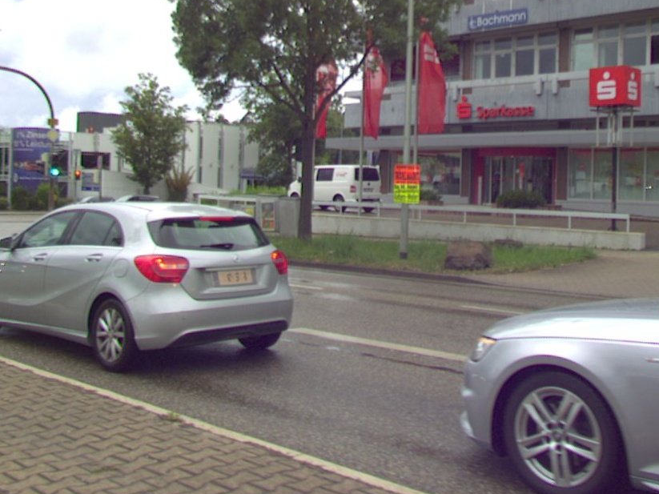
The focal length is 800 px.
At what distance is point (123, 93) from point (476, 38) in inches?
1584

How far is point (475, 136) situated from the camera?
109 ft

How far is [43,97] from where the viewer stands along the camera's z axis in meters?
30.7

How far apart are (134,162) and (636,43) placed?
143ft

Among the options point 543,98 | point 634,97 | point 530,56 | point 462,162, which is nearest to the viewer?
point 634,97

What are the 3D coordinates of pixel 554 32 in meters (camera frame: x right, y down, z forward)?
(9.48, -8.75, 32.52)

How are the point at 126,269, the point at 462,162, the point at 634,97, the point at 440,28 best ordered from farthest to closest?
the point at 462,162
the point at 440,28
the point at 634,97
the point at 126,269

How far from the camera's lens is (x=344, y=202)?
33551 millimetres

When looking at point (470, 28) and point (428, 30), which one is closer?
point (428, 30)

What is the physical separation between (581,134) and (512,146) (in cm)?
311

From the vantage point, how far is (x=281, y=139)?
7257 centimetres

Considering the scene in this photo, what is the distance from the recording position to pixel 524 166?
33.3 meters

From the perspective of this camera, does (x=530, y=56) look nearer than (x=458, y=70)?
No

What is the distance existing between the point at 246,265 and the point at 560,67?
28220 millimetres

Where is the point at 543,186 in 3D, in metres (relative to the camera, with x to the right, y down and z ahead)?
(9.97, -2.71, 36.49)

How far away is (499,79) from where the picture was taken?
108 feet

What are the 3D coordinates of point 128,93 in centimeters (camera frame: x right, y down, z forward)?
(-1666, -1253, 6683)

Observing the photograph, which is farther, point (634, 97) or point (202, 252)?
point (634, 97)

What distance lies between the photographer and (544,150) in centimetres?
3293

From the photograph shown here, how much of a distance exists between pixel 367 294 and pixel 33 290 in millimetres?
6705

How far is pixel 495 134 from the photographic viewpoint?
34124mm

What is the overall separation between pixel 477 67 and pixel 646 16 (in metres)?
8.31

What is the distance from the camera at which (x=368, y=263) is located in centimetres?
1799
